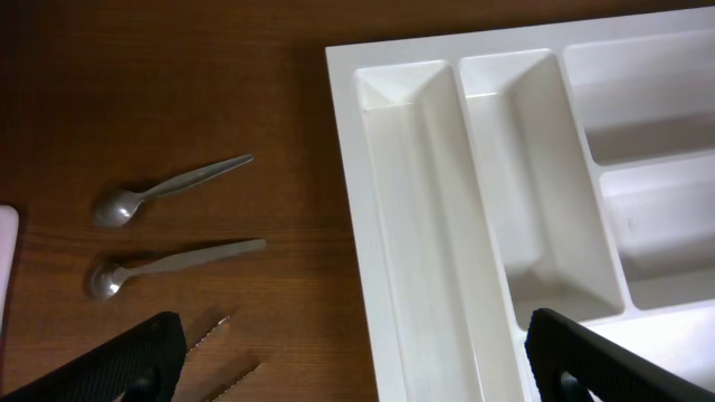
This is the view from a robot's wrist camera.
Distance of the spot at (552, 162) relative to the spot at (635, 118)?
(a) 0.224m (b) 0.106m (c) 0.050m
b
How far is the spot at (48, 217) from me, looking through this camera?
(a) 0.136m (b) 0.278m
b
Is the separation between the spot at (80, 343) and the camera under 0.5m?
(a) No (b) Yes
b
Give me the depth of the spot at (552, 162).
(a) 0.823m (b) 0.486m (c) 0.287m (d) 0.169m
c
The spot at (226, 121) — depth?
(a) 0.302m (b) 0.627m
a
